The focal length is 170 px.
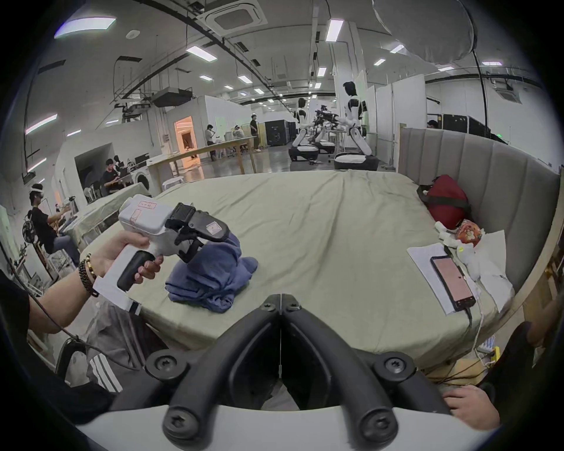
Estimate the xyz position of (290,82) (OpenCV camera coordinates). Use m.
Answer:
(0.381, -6.578, 5.824)

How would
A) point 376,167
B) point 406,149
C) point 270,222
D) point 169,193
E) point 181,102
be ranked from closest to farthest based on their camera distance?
point 270,222
point 406,149
point 169,193
point 376,167
point 181,102

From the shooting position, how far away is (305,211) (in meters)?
0.607

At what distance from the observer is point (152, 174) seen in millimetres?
2162

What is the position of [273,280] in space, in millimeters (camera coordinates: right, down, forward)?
(-20, 119, 349)

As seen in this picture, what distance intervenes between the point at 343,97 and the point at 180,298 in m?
6.327

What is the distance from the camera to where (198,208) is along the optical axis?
75.9 cm

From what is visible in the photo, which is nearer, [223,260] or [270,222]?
[223,260]

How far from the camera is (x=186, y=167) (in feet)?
20.335

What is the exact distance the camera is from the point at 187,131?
5.930m

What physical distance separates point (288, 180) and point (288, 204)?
36.7 centimetres

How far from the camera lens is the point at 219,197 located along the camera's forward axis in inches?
33.24

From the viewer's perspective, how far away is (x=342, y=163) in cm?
233.6

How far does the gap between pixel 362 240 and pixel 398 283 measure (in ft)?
0.535

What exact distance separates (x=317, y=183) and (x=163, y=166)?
2.820m

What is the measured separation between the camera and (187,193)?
102.8 cm

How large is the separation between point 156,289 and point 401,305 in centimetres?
56.3

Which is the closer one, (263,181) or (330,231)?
(330,231)

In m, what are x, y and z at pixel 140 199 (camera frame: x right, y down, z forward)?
(-0.257, -0.048, 0.229)

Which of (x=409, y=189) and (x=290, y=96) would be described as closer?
(x=409, y=189)

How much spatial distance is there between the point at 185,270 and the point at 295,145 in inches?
156.82

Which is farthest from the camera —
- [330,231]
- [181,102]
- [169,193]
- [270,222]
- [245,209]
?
[181,102]

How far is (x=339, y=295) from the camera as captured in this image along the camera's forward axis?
295 mm
